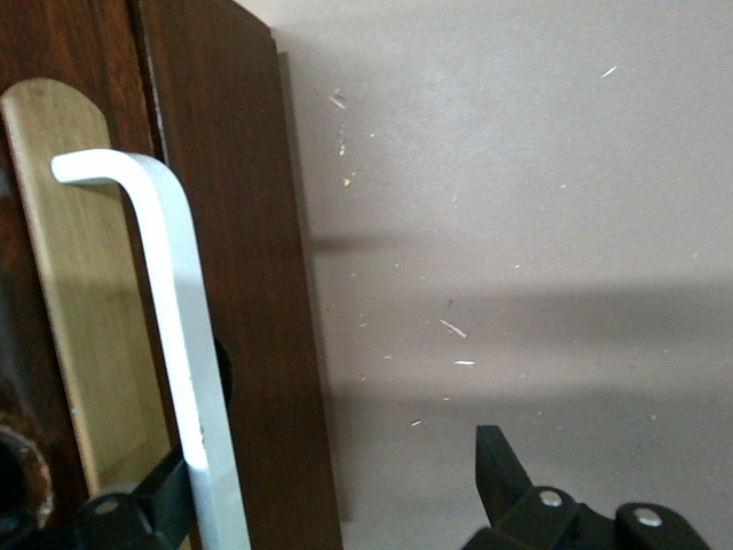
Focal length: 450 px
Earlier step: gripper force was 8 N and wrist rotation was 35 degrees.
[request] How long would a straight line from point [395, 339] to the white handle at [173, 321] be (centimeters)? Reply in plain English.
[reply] ~16.4 centimetres
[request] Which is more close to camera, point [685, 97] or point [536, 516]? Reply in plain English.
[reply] Pretty sure it's point [536, 516].
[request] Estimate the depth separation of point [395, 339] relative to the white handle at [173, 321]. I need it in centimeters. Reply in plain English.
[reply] 14.7 centimetres farther.
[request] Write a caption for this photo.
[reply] A white bent bar beside dark brown wood, with small bits of debris scattered on a pale surface.
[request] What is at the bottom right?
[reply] A black gripper finger with screws
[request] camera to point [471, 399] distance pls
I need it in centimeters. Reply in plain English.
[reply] The depth is 25.7 centimetres.
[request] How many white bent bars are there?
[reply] There is one white bent bar.
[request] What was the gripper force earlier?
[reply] The gripper force was 8 N.
